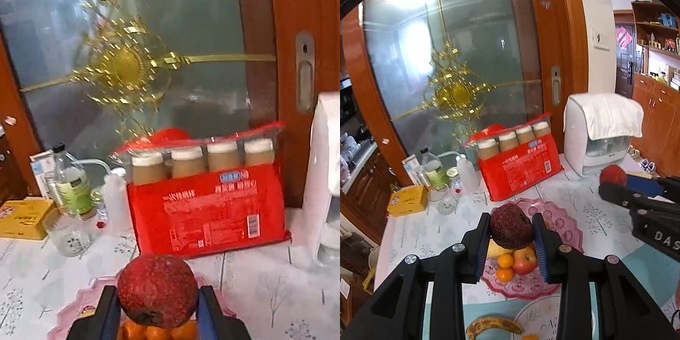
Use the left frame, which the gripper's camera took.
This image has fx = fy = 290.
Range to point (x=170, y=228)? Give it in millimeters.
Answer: 507
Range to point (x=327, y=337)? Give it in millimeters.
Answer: 349
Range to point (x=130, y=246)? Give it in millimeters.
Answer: 596
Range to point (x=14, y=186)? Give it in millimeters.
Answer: 1669
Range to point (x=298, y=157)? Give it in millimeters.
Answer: 572
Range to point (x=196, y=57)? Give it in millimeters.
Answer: 551
